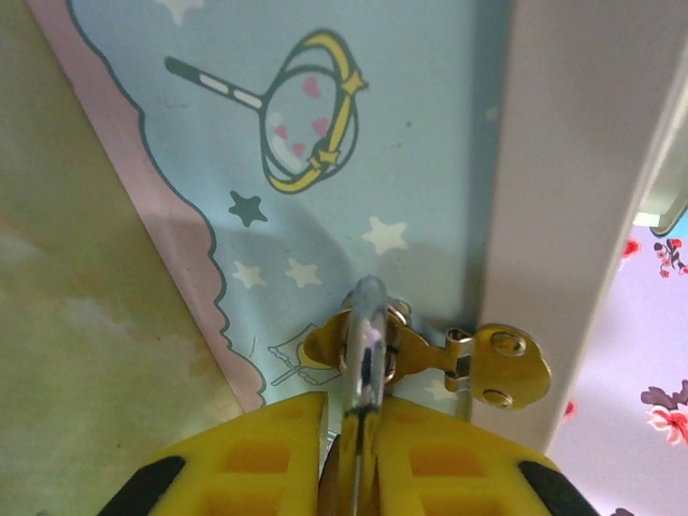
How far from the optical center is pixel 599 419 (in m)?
0.586

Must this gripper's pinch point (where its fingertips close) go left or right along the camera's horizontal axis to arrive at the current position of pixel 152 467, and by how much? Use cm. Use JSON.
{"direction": "left", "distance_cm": 3.0}

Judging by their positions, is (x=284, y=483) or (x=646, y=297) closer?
(x=284, y=483)

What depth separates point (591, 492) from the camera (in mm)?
556

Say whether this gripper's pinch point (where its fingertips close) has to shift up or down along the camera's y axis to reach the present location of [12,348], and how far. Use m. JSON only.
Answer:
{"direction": "up", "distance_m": 0.017}

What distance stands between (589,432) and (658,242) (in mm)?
318

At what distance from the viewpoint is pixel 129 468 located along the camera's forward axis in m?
0.079

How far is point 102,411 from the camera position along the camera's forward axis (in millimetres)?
72

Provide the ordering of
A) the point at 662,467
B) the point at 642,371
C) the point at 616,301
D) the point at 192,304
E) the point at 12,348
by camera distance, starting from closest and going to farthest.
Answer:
the point at 12,348 < the point at 192,304 < the point at 662,467 < the point at 642,371 < the point at 616,301

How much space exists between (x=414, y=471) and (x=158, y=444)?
52mm

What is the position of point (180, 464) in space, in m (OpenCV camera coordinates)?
(-0.025, 0.031, 0.063)

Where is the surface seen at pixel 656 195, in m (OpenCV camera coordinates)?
(0.193, -0.039, 0.259)

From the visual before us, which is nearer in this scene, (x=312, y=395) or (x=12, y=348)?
(x=12, y=348)

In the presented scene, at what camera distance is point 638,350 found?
60.8 centimetres

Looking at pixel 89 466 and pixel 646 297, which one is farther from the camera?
pixel 646 297

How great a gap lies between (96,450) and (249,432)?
1.03 inches

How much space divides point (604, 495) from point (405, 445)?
651 millimetres

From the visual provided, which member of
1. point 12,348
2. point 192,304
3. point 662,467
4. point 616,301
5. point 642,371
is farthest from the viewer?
point 616,301

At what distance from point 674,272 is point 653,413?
0.708ft

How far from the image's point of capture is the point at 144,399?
8.1 centimetres

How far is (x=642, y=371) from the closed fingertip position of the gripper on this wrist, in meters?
0.671

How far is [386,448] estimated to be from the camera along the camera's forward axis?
0.067 m

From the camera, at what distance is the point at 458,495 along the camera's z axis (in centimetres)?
5.8

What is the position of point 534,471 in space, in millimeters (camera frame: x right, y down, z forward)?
(28, 31, 61)

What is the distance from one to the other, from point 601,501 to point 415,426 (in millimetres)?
644

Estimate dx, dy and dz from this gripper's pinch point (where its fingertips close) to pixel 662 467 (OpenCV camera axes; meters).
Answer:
(0.416, 0.244, 0.453)

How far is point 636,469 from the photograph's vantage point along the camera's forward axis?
554 mm
